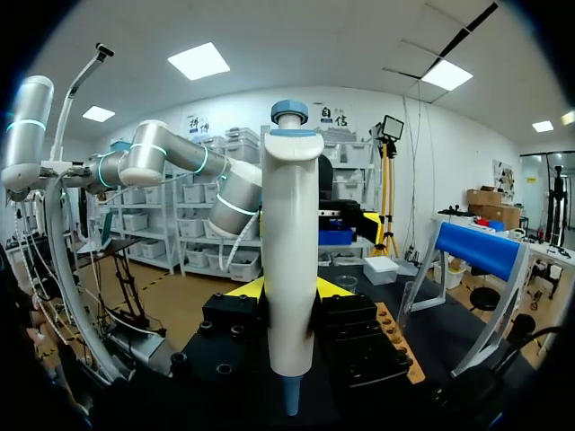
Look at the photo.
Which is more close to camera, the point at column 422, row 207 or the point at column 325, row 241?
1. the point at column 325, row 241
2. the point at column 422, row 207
1. the point at column 325, row 241
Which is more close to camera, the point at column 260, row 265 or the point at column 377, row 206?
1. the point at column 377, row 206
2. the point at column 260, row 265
1. the point at column 377, row 206
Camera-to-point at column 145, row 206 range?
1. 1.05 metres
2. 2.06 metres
2. 2.06 metres
